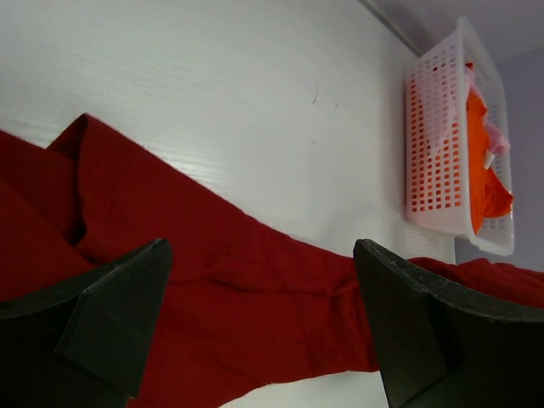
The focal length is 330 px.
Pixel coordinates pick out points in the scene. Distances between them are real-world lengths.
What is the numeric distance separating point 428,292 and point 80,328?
85mm

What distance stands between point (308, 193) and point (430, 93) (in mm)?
298

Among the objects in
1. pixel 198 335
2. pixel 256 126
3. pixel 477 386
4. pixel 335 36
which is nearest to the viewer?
pixel 477 386

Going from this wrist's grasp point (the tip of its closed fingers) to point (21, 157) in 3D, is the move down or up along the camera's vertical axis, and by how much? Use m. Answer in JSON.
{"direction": "up", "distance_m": 0.043}

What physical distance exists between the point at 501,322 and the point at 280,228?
0.919 ft

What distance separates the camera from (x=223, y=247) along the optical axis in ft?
0.838

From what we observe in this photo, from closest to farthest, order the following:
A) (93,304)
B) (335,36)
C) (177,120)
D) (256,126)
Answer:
(93,304) → (177,120) → (256,126) → (335,36)

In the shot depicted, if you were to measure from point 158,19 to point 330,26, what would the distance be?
0.820ft

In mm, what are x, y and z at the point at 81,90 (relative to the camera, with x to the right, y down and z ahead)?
(-125, -76, 212)

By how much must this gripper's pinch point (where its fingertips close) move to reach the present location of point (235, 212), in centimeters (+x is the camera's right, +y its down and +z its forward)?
(-2.7, -1.3, 12.8)

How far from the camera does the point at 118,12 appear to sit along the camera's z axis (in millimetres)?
234

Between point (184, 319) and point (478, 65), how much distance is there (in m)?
0.652

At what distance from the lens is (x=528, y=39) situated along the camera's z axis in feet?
2.090

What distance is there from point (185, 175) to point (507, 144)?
620 millimetres

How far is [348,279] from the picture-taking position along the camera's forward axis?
33.7 cm

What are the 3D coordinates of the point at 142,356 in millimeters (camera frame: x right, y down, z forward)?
(-46, 51, 114)

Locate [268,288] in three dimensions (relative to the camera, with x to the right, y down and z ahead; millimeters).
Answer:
(-5, 67, 278)

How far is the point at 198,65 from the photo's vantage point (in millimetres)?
278

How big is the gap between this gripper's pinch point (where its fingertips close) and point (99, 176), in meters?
0.116

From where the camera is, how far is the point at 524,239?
2.123 feet

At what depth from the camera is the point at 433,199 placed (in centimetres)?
47.6

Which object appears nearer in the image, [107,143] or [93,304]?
[93,304]

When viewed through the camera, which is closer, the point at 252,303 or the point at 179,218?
the point at 179,218

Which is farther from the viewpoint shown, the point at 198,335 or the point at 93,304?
the point at 198,335

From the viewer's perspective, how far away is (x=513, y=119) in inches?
26.79

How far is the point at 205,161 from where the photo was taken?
276 millimetres

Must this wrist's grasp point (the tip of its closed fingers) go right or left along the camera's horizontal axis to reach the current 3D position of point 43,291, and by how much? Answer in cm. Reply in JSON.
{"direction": "left", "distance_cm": 5.5}
